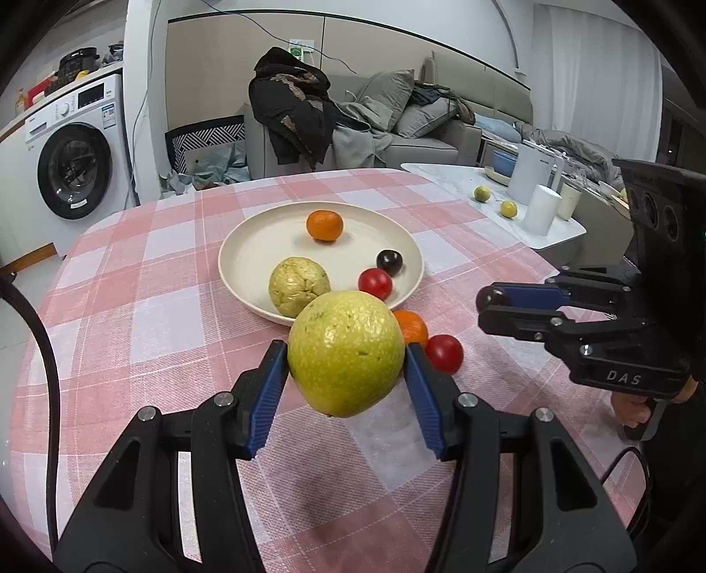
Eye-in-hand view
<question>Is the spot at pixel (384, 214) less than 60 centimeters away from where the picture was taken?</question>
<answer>yes</answer>
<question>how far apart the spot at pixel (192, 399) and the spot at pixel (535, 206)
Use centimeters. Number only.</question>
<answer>79.9</answer>
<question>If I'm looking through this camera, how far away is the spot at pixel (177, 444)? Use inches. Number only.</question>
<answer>2.4</answer>
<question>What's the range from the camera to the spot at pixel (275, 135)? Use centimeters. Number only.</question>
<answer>91.7</answer>
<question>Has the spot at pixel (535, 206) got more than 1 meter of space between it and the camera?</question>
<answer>no</answer>
